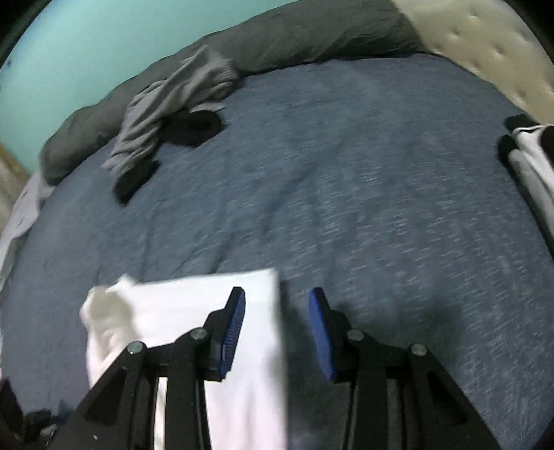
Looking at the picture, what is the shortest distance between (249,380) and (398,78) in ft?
2.053

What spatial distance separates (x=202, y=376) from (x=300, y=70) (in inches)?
27.44

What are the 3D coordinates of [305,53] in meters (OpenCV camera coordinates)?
(0.088, -0.535, 0.515)

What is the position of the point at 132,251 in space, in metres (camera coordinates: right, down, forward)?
(-0.197, 0.032, 0.249)

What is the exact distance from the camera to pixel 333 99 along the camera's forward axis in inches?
14.20

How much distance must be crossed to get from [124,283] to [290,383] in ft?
0.682

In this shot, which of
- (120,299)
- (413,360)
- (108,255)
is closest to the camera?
(413,360)

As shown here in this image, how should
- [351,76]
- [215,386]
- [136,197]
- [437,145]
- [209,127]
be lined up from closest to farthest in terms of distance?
[215,386]
[437,145]
[136,197]
[209,127]
[351,76]

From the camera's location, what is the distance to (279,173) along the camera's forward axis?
0.260m

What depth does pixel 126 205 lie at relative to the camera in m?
0.322

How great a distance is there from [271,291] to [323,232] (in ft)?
0.237

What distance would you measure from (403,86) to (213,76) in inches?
18.43

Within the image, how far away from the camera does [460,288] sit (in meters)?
0.128

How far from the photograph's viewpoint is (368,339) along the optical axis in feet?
0.239

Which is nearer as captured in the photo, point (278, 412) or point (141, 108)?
point (278, 412)

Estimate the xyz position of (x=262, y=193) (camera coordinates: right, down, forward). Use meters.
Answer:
(-0.017, -0.036, 0.246)

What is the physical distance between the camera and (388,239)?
17.6 centimetres

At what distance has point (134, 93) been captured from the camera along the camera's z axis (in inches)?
22.08

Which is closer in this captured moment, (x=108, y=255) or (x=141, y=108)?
(x=108, y=255)

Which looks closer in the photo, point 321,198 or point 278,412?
point 278,412

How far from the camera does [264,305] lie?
163 mm

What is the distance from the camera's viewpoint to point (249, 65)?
0.548 meters

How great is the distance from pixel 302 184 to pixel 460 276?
18.8 cm
